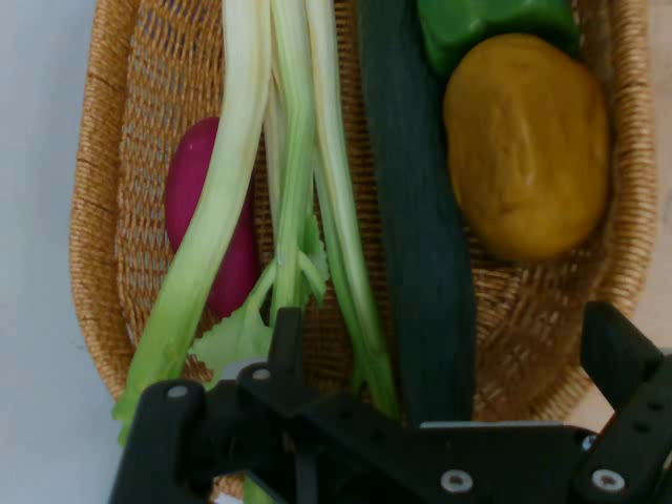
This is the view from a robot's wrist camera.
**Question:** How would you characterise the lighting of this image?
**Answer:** The lighting is rather dim, with dark shadows within the scene.

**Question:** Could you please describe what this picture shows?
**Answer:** The picture shows a woven basket holding several vegetable-like items, including pale green stalks and a long dark green item, with a black gripper in the foreground.

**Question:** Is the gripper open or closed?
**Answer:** The gripper appears to be open.

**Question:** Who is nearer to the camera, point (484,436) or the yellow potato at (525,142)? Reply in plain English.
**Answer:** Of point (484,436) and the yellow potato at (525,142), the shallower in depth is point (484,436).

